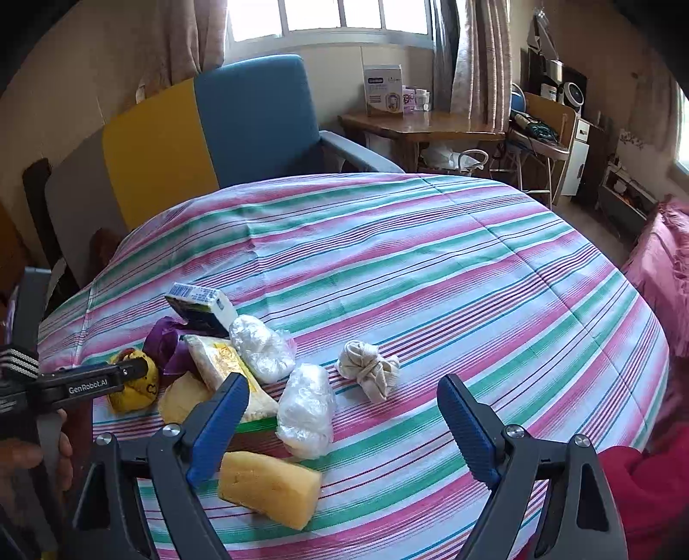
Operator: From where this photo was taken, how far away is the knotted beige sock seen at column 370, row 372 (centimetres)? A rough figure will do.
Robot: Approximately 20 centimetres
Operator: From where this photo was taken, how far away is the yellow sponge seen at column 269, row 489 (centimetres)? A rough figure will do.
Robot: Approximately 11 centimetres
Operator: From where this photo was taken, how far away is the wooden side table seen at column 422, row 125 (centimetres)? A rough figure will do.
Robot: Approximately 76 centimetres
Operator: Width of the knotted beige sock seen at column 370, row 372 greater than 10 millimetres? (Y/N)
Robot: Y
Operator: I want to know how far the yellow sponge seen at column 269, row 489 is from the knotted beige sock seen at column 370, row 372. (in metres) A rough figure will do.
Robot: Approximately 0.12 metres
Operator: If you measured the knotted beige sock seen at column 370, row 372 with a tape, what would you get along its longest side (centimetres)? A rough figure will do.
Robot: Approximately 5 centimetres
